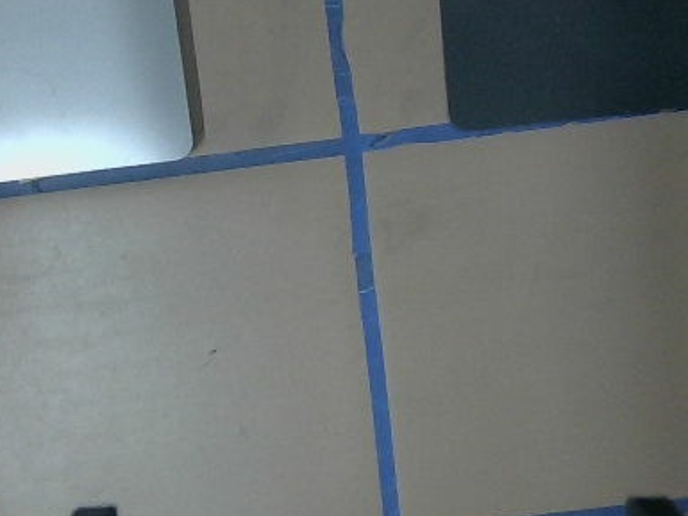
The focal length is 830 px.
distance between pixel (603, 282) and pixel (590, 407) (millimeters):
76
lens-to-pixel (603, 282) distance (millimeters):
491
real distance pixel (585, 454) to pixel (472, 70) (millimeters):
239
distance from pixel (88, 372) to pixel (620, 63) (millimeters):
352
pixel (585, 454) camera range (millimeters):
511
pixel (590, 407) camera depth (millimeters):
506
